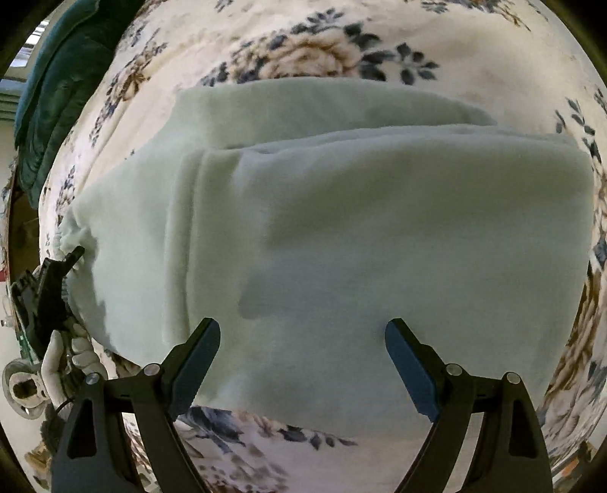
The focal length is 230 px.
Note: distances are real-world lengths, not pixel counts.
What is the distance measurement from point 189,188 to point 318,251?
0.317 feet

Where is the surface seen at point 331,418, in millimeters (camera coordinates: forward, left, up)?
(113, -18, -94)

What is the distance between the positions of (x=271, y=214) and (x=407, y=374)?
0.105 metres

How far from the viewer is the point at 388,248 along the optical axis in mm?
116

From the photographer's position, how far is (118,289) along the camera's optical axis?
19.0cm

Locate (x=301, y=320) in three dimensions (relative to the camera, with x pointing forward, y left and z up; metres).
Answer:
(0.125, 0.000, -0.034)

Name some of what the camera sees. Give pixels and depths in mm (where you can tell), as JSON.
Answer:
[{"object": "dark teal blanket", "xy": [59, 83]}, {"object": "floral bedspread", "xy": [323, 50]}, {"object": "pale green fleece pants", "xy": [360, 234], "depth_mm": 120}]

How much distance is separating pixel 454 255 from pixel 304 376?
107 millimetres

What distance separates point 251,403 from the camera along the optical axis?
4.78 inches

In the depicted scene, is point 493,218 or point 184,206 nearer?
point 493,218

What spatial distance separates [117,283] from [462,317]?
0.296 m

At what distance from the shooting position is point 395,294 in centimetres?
11.3

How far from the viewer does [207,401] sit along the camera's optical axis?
132 mm

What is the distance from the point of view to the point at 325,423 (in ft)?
0.371

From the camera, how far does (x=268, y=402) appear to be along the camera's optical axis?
121mm

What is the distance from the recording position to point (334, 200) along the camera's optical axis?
0.120 meters
